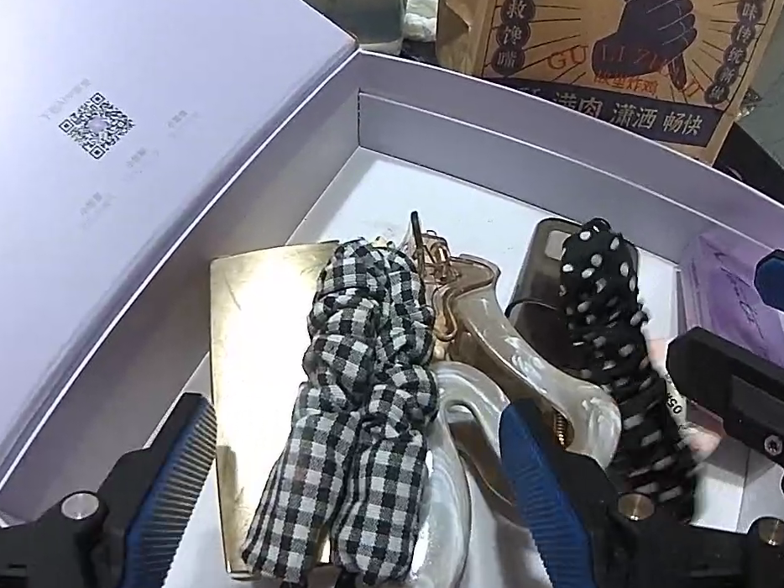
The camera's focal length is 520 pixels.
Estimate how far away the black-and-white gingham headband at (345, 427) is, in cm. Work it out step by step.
Real size ≈ 3.2 cm
Opposite edges: (292, 412), (428, 451)
Size in pixels = sqrt((428 - 292)^2 + (451 - 412)^2) = 141 px
Distance from the camera = focal length * real size / size in pixels = 520 * 3.2 / 141 = 11.8 cm
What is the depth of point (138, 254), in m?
0.139
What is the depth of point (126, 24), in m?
0.158
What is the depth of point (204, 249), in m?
0.161
